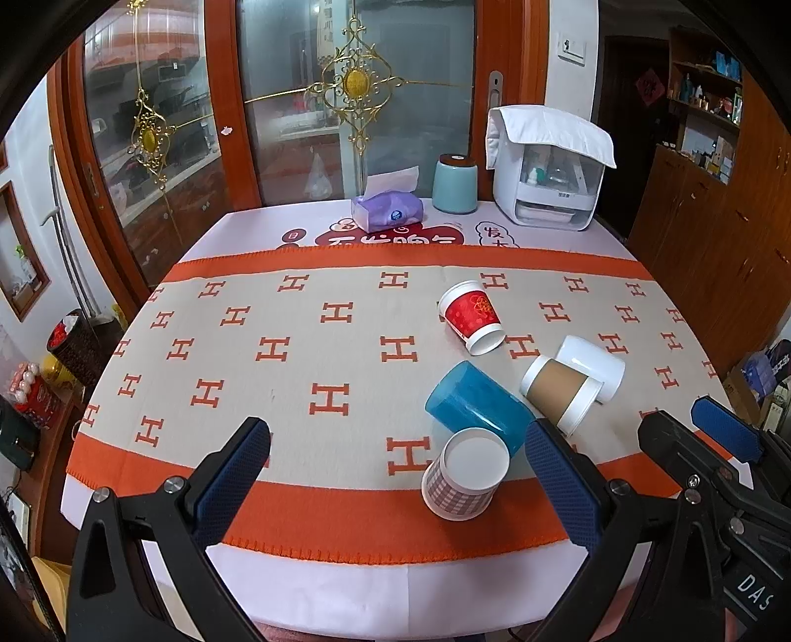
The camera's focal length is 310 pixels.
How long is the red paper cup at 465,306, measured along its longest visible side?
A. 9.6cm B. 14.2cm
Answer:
A
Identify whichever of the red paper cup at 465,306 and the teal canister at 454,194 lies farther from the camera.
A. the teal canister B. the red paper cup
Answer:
A
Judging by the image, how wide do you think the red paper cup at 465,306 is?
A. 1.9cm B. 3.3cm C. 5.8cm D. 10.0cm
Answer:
C
